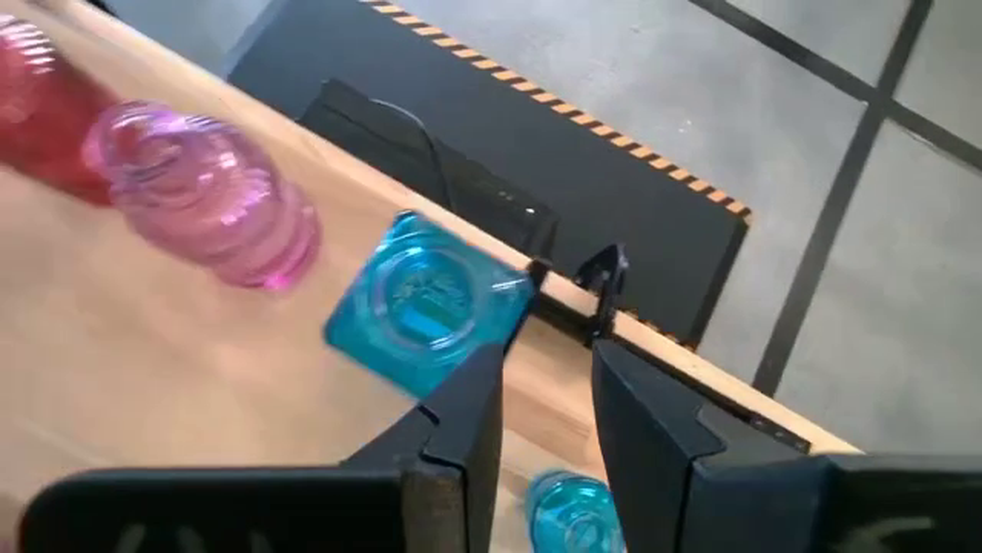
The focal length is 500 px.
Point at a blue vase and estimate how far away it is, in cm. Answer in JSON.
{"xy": [430, 300], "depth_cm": 18.6}
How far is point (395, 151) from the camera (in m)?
0.834
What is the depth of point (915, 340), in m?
1.449
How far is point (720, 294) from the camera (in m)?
1.397
